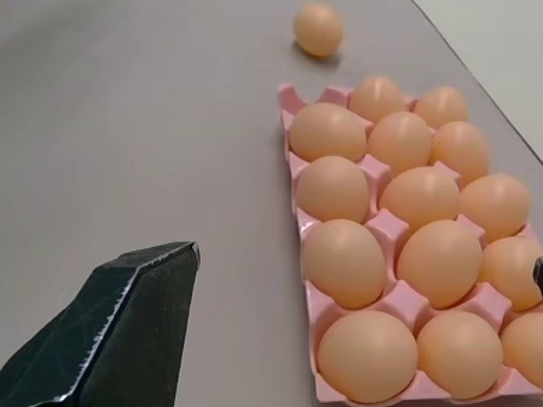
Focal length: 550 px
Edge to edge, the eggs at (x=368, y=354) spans 4.2 cm.
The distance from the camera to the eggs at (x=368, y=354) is 22.8 cm.
